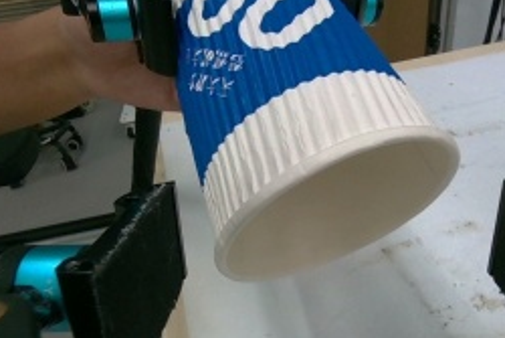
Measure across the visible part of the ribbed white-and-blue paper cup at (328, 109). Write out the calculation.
Real size ≈ 5.5 cm
Edge pixels: (191, 141), (406, 92)
Size in pixels = √((406 − 191)² + (141 − 92)²) = 221 px
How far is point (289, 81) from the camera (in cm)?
10.4
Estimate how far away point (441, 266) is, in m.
0.291
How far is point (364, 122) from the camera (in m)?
0.096
